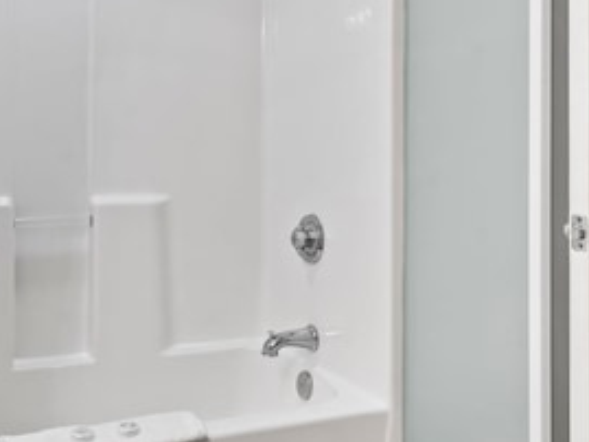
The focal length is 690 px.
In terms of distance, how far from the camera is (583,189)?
1174 millimetres

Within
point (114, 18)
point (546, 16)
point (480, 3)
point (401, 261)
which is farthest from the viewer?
point (114, 18)

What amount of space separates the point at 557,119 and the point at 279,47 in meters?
1.23

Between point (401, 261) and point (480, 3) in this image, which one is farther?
point (401, 261)

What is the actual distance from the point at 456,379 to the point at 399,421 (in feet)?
0.81

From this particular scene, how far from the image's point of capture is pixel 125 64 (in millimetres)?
2219

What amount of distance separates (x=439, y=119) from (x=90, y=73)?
115 centimetres

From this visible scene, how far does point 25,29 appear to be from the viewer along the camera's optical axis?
208cm

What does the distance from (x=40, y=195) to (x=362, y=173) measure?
101cm

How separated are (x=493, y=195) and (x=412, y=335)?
458 millimetres

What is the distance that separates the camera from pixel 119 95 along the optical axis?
2218mm

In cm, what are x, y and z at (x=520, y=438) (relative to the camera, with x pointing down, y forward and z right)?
(44, 150, 46)

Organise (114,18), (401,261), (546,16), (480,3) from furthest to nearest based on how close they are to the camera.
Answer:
(114,18) > (401,261) > (480,3) > (546,16)

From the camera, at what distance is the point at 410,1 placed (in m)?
1.76

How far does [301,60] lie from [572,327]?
51.2 inches

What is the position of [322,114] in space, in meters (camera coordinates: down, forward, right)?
(-0.33, 2.10, 0.08)

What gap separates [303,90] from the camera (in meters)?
2.21

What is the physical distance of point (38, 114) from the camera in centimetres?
212

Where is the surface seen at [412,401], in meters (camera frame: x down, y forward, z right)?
(0.45, 1.81, 0.29)

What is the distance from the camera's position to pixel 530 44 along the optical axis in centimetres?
131

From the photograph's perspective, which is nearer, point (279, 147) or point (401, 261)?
point (401, 261)

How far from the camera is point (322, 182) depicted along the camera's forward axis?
2117mm

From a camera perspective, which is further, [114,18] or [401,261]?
[114,18]
